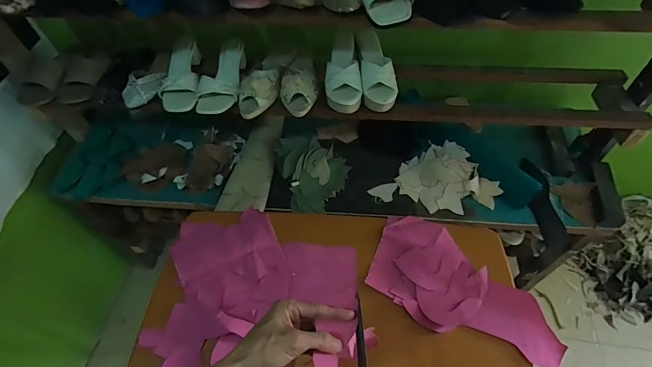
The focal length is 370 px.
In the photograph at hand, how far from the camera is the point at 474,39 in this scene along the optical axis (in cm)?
114.5

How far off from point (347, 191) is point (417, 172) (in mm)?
204

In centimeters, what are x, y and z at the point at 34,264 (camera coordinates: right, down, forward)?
(-81.4, 22.6, 102.3)

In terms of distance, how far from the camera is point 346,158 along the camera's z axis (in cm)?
107.7

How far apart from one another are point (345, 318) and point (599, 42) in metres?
1.06

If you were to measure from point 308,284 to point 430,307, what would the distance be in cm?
25.2

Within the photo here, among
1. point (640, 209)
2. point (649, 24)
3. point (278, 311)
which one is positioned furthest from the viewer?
point (640, 209)

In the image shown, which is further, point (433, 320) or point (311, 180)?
point (311, 180)

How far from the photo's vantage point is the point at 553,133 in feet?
3.55

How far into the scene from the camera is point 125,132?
112.8 centimetres

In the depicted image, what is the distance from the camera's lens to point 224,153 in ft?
3.40

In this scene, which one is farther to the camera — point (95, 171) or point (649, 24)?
point (95, 171)

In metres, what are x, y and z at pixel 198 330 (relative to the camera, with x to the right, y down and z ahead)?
(-0.246, 0.284, 0.707)

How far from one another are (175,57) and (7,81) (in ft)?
1.45

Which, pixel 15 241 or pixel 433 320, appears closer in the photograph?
pixel 433 320

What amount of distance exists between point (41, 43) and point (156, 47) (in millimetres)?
316

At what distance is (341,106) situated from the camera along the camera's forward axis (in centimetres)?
82.6

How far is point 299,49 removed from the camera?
3.275ft

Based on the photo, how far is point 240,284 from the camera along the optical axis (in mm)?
758

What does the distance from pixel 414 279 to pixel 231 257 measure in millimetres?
392

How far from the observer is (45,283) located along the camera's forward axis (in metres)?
1.06

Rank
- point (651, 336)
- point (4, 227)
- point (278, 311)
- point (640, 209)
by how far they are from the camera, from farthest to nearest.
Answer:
point (640, 209), point (651, 336), point (4, 227), point (278, 311)

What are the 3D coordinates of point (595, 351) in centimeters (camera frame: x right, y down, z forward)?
(96.9, 60.6, 131.9)
